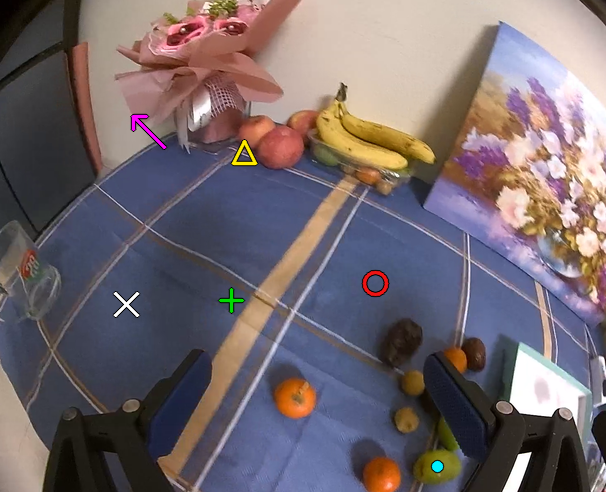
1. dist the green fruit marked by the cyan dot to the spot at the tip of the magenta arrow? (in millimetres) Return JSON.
{"result_mm": 581}
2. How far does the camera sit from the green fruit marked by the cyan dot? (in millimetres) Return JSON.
{"result_mm": 135}
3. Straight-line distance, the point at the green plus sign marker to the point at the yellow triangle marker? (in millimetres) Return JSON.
{"result_mm": 298}
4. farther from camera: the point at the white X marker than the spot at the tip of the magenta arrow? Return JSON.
{"result": false}
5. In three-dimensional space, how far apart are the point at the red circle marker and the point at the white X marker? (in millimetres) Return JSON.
{"result_mm": 288}
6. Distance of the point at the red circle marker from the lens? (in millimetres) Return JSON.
{"result_mm": 289}
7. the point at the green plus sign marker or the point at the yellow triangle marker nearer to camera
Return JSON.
{"result": "point at the green plus sign marker"}
